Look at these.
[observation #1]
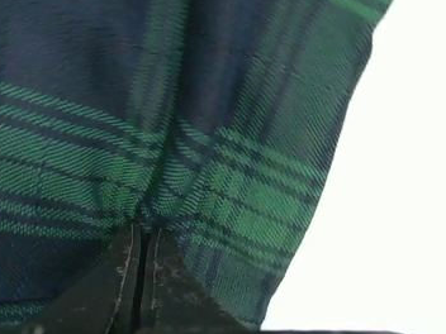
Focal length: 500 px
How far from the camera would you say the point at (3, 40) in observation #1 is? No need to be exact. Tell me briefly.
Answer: Depth: 111 mm.
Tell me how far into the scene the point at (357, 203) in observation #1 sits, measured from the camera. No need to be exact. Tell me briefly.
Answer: Estimated at 168 mm.
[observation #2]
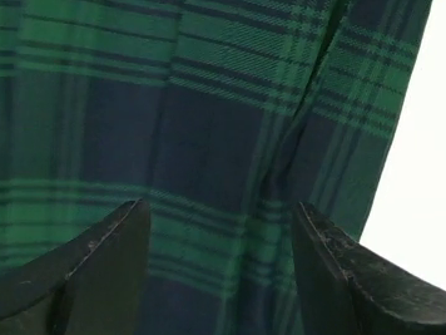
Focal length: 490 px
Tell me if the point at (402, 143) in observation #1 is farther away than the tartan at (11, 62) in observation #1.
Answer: yes
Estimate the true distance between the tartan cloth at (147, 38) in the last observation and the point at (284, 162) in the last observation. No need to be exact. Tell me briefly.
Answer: About 76 mm, straight-line.
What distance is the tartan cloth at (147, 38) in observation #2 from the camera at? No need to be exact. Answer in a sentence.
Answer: It's roughly 197 mm from the lens.
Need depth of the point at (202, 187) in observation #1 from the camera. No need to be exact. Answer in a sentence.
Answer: It's 138 mm away.
